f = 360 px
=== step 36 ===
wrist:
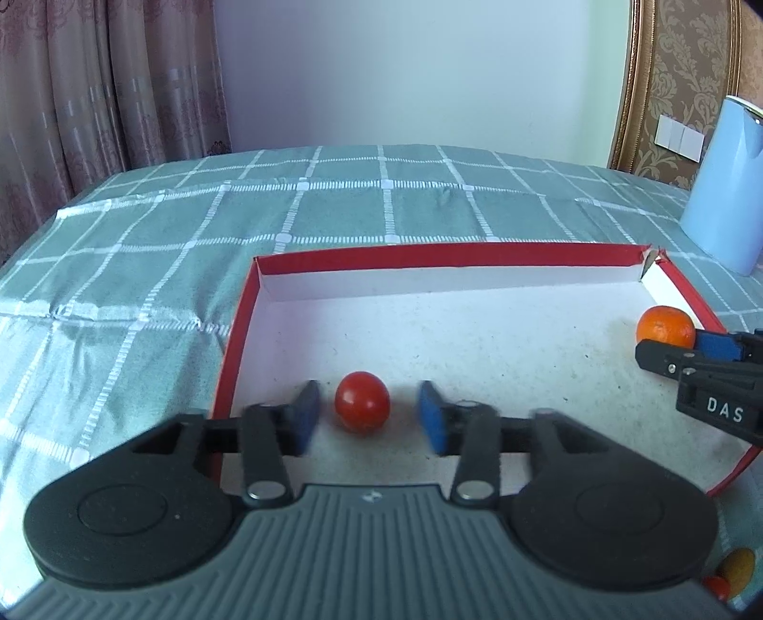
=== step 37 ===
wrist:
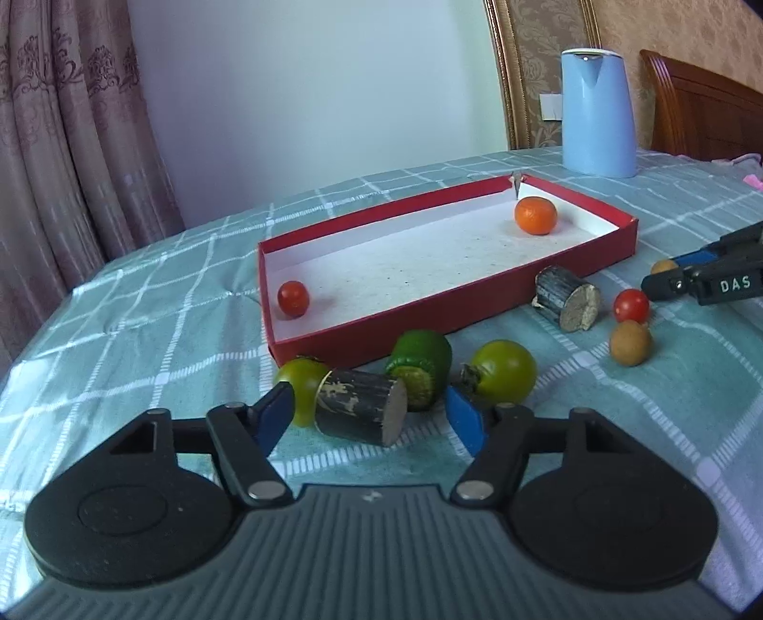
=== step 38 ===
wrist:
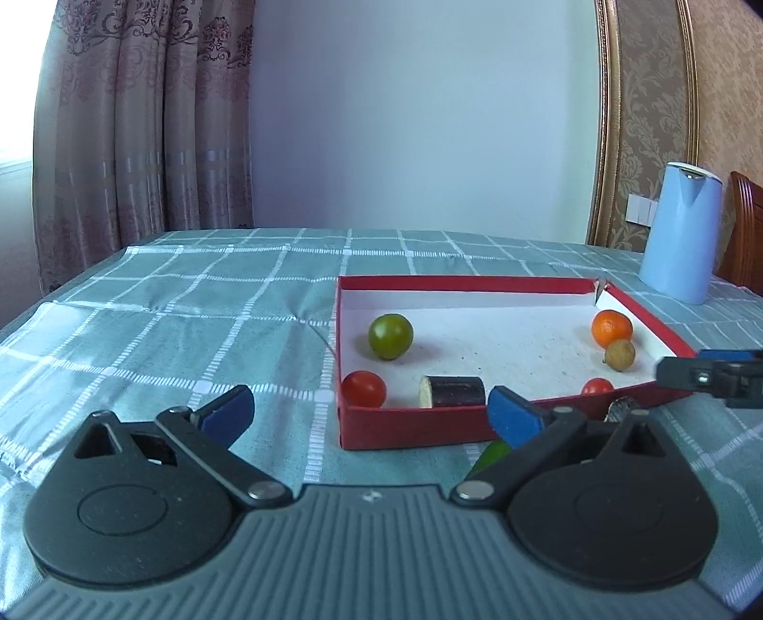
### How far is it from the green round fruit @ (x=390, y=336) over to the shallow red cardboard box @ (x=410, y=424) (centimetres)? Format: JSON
{"result_cm": 9.1}

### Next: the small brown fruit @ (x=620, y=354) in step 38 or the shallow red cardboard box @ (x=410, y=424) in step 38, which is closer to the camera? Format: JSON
{"result": "shallow red cardboard box"}

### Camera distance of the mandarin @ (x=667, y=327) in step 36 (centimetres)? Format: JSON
{"result_cm": 16.7}

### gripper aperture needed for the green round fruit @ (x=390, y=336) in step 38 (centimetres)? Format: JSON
{"result_cm": 3.5}

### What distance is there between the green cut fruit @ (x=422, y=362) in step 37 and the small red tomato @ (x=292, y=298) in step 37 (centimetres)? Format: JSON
{"result_cm": 12.9}

